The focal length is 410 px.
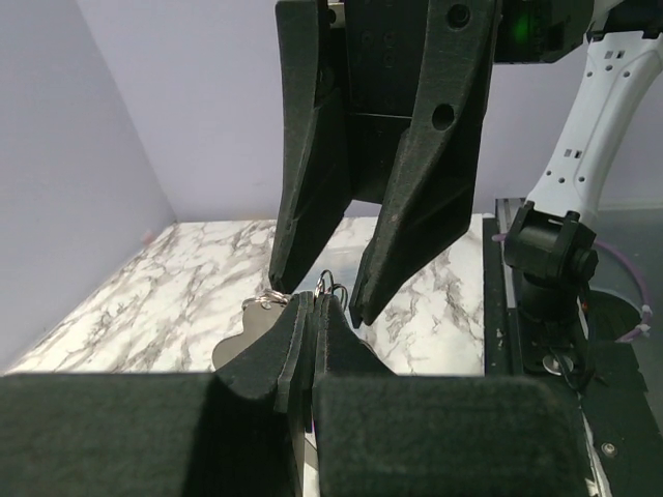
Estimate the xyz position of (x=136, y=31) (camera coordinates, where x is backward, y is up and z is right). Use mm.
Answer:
(-765, 423, -379)

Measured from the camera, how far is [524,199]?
75.8 cm

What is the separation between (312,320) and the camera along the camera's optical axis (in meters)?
0.131

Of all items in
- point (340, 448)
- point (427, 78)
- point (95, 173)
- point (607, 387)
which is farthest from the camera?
point (95, 173)

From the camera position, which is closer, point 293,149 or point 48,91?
point 293,149

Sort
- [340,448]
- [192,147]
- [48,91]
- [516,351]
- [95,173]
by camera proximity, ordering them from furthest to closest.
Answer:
1. [192,147]
2. [95,173]
3. [48,91]
4. [516,351]
5. [340,448]

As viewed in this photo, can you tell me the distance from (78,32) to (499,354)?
2.968ft

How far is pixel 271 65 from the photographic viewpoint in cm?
73.9

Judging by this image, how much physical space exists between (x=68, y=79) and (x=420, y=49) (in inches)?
32.15

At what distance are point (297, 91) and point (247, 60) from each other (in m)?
0.665

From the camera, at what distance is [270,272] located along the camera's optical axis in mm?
167

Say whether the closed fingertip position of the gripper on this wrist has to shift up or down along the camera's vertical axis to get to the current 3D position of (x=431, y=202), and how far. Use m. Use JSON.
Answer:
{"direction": "up", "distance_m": 0.040}

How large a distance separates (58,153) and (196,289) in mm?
348

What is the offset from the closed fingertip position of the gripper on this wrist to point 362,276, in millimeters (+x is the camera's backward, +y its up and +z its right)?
(-2, 10, 17)

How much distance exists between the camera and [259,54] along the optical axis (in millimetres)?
734

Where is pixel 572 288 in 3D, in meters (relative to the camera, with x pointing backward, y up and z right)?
(-0.450, -0.039, 0.265)

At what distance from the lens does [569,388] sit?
0.425 m

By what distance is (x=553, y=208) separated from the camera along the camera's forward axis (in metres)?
0.427

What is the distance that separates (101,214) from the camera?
0.807 meters

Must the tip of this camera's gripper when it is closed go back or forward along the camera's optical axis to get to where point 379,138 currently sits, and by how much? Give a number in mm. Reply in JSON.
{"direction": "forward", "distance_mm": 38}

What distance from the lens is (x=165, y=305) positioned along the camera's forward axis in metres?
0.697

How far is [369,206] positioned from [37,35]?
652mm

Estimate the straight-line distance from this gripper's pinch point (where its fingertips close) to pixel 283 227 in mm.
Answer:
37

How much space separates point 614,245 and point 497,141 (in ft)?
0.830

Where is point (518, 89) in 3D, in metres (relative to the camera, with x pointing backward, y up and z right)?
(-0.656, 0.267, 0.299)

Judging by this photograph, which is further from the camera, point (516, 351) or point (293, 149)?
point (516, 351)

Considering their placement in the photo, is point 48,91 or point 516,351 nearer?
point 516,351
